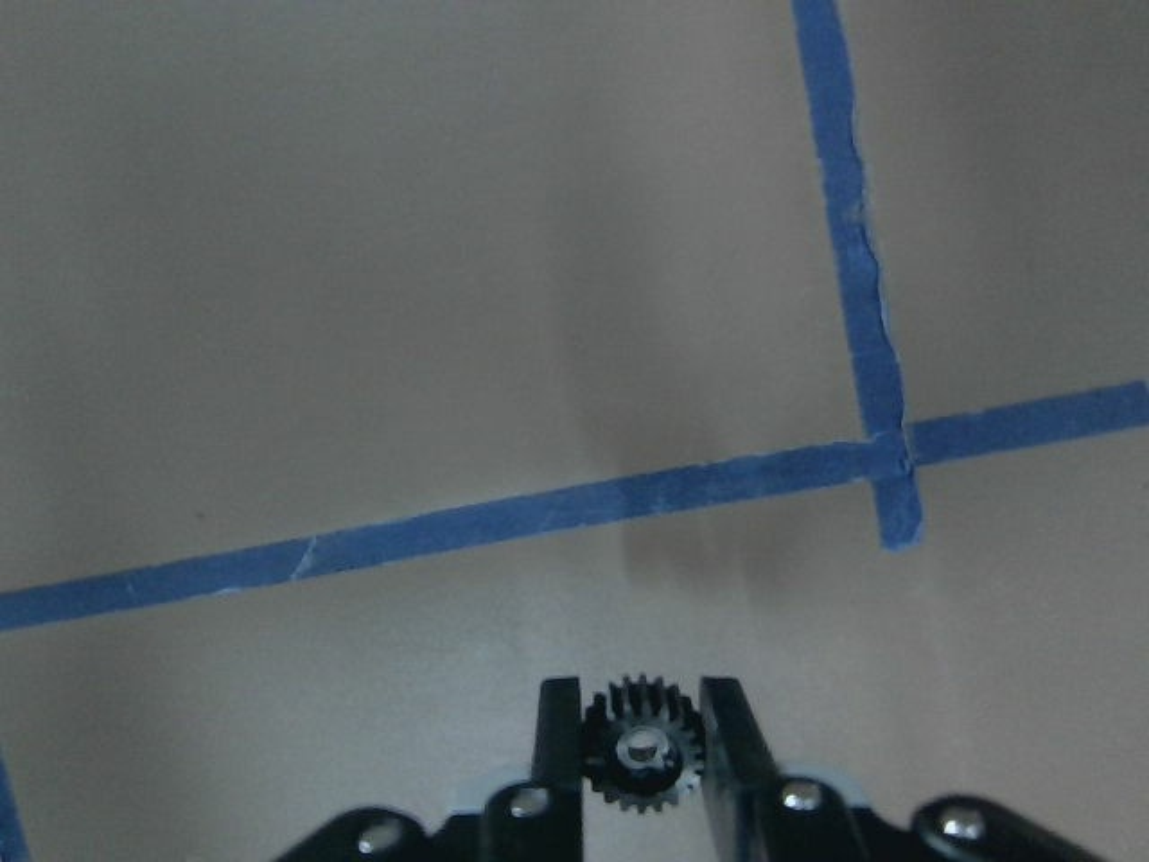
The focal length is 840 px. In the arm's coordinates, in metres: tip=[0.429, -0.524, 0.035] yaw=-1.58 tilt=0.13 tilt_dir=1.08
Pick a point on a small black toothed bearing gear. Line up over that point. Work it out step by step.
Small black toothed bearing gear: pixel (641, 756)
Spot straight below the gripper: (639, 731)
Offset right in the image ≈ 0.002 m
Offset up in the image ≈ 0.004 m
Image right, in the arm's axes = (cos(yaw), sin(yaw)) = (cos(-1.58), sin(-1.58)) = (-0.009, -1.000)
Image up, in the arm's axes = (-sin(yaw), cos(yaw)) = (1.000, -0.009)
Move = offset right · image right + offset up · image up = 0.002 · (-0.009, -1.000) + 0.004 · (1.000, -0.009) = (0.004, -0.002) m
New position = tip + move = (0.429, -0.524) + (0.004, -0.002) = (0.433, -0.526) m
Length of the move = √(0.004² + (-0.002)²) = 0.004 m
Lined up before moving (within 0.02 m)? 0.004 < 0.02, so yes
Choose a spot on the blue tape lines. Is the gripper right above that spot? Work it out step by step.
Blue tape lines: pixel (887, 471)
Spot straight below the gripper: (639, 731)
Offset right in the image ≈ 0.055 m
Offset up in the image ≈ 0.046 m
Image right, in the arm's axes = (cos(yaw), sin(yaw)) = (cos(-1.58), sin(-1.58)) = (-0.009, -1.000)
Image up, in the arm's axes = (-sin(yaw), cos(yaw)) = (1.000, -0.009)
Move = offset right · image right + offset up · image up = 0.055 · (-0.009, -1.000) + 0.046 · (1.000, -0.009) = (0.046, -0.055) m
New position = tip + move = (0.429, -0.524) + (0.046, -0.055) = (0.475, -0.579) m
Length of the move = √(0.046² + (-0.055)²) = 0.072 m
Lined up (within 0.02 m)? 0.072 ≥ 0.02, so no
